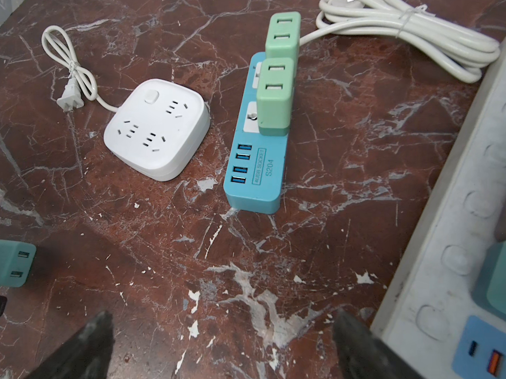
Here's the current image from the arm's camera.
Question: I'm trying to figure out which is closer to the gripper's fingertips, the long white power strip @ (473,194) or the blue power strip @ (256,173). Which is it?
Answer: The blue power strip.

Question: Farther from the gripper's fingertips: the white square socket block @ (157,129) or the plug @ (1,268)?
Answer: The plug.

